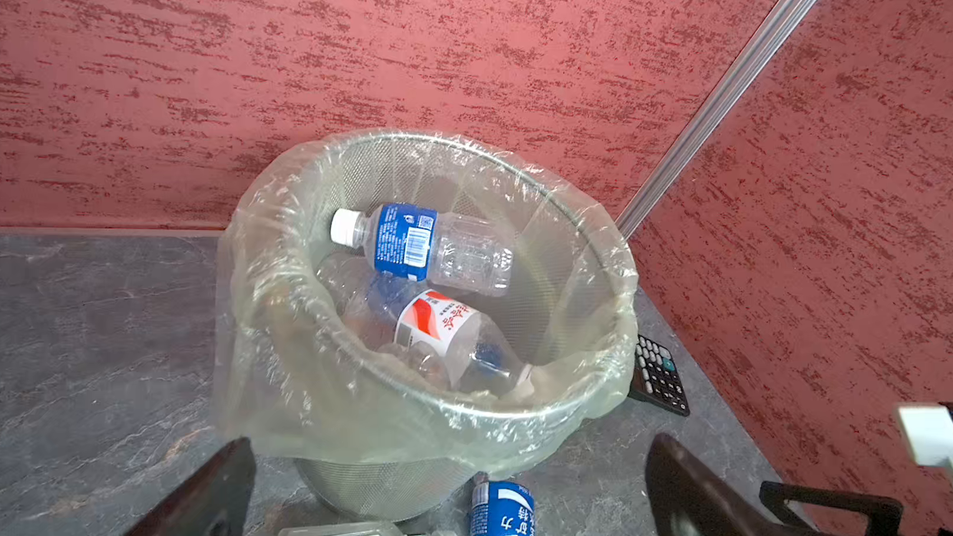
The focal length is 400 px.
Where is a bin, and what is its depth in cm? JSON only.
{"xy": [377, 433], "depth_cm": 20.5}
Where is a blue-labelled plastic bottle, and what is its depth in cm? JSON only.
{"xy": [420, 249], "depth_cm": 34.6}
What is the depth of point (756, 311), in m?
0.699
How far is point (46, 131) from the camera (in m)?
0.441
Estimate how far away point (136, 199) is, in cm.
52.8
